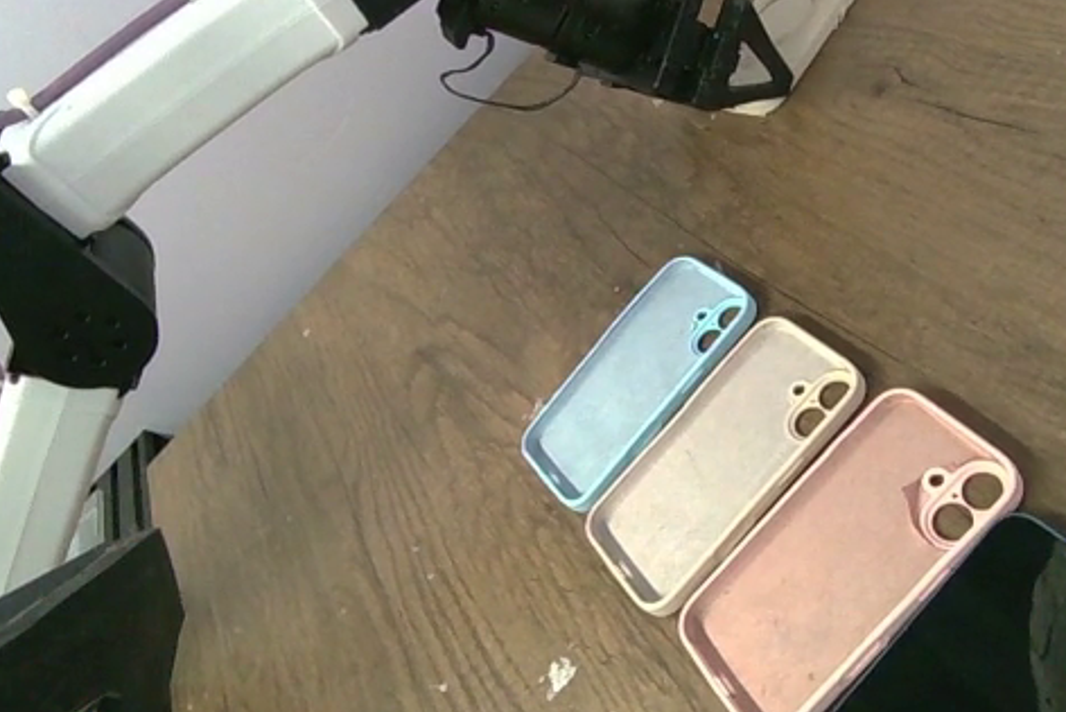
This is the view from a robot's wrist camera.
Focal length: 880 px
Check the length of the phone case near <861, 543>. Reply in plain English.

Around 15.2 cm long.

Quick check: width of the phone case near <861, 543>? Reply in plain English.

My estimate is 7.4 cm.

depth from camera for the phone case near <861, 543>
Reply in plain English.

It's 37.0 cm away.

